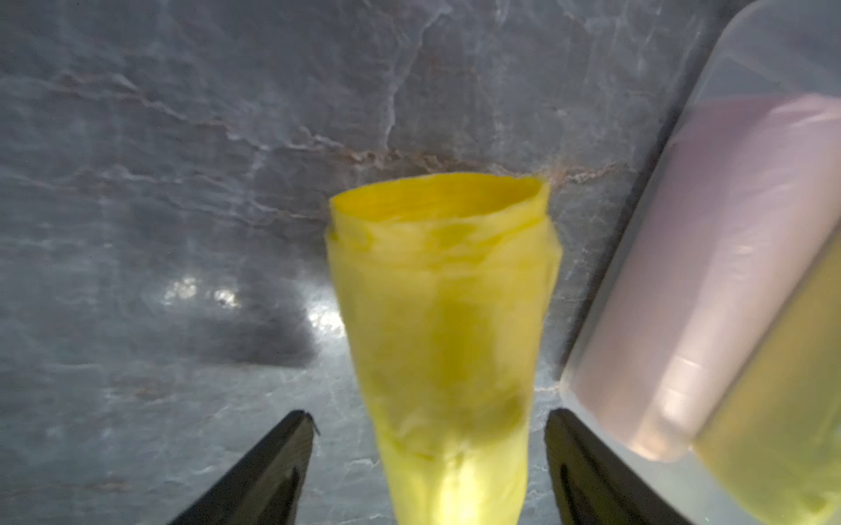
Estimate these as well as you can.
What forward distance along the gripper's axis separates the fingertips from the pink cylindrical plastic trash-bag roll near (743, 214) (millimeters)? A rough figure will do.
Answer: The pink cylindrical plastic trash-bag roll near (743, 214) is 29 millimetres ahead.
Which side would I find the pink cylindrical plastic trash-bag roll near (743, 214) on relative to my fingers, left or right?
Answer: Looks like right.
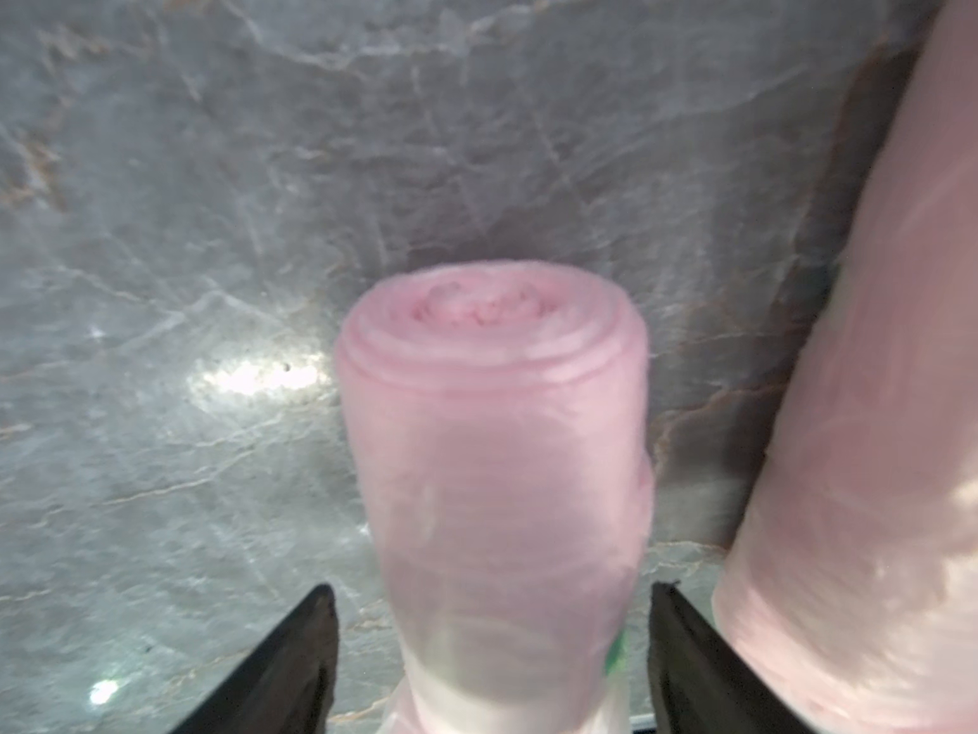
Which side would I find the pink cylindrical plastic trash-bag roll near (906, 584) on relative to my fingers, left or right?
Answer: Looks like right.
